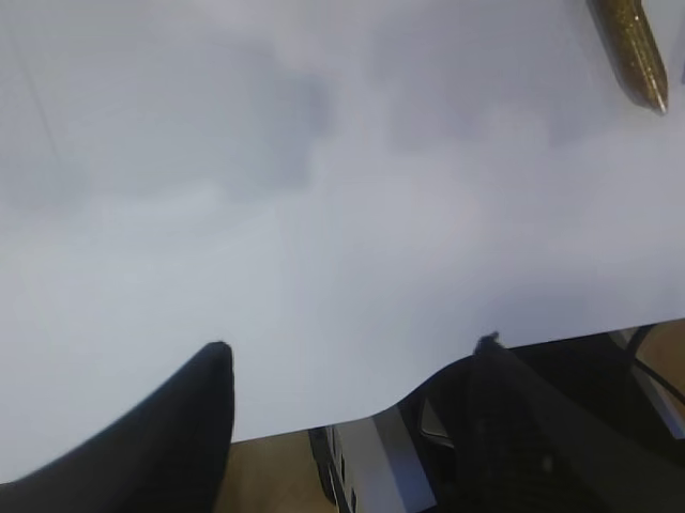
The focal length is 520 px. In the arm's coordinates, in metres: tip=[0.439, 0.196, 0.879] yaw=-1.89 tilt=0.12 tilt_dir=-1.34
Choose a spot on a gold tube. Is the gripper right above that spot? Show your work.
Gold tube: pixel (638, 63)
Spot straight below the gripper: (323, 235)
Offset right in the image ≈ 0.123 m
Offset up in the image ≈ 0.070 m
Image right, in the arm's axes = (cos(yaw), sin(yaw)) = (cos(-1.89), sin(-1.89)) = (-0.314, -0.949)
Image up, in the arm's axes = (-sin(yaw), cos(yaw)) = (0.949, -0.314)
Move = offset right × image right + offset up × image up = 0.123 × (-0.314, -0.949) + 0.070 × (0.949, -0.314) = (0.028, -0.139) m
Target = tip + move = (0.439, 0.196) + (0.028, -0.139) = (0.467, 0.057) m
Distance to move = √(0.028² + (-0.139)²) = 0.142 m
Lined up (within 0.02 m)? 0.142 ≥ 0.02, so no
